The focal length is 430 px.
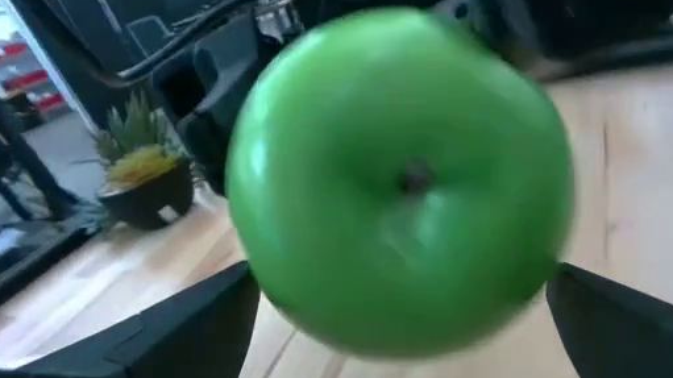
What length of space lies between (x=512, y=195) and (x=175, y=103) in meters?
0.138

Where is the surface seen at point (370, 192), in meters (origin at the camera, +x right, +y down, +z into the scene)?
(0.007, 0.001, 0.086)

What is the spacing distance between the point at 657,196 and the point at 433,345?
28.8 cm

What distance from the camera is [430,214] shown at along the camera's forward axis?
0.085 metres

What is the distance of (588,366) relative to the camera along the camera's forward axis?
0.085 m

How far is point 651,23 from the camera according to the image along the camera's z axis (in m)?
0.134

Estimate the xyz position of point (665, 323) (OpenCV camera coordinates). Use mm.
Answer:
(55, 23, 66)

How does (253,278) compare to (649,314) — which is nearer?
(649,314)

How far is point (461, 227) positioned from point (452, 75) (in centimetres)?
3.0

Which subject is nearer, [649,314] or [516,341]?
[649,314]

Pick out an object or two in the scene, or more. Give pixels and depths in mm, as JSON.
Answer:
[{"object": "apple", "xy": [403, 182], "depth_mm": 86}]

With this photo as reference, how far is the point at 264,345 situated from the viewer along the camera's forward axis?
285 mm

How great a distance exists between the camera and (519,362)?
0.218m

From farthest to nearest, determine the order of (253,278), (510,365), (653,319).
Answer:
(510,365)
(253,278)
(653,319)

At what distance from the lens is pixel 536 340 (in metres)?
0.226

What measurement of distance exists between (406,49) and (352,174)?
0.027 m

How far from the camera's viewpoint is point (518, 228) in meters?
0.082

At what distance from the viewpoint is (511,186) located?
0.269ft
